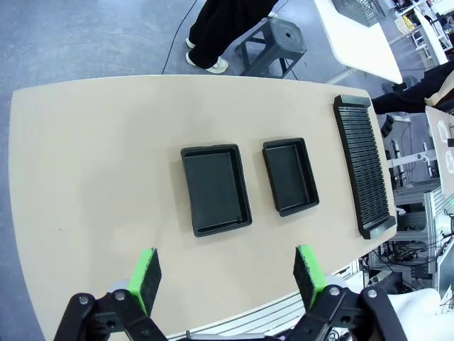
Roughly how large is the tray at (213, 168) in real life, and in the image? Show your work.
Actual size: about 18.9 cm
Edge pixels: (208, 146), (223, 231)
Size in the image = sqrt((223 - 208)^2 + (231 - 146)^2) = 86 px
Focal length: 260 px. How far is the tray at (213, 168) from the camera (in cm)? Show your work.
Distance = focal length * actual size / size in the image = 260 * 18.9 / 86 = 57.1 cm
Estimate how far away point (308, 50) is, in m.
2.15
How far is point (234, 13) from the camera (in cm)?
109.7
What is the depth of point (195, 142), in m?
0.58
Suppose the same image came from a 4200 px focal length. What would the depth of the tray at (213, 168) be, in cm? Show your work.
Distance = focal length * actual size / size in the image = 4200 * 18.9 / 86 = 923.0 cm
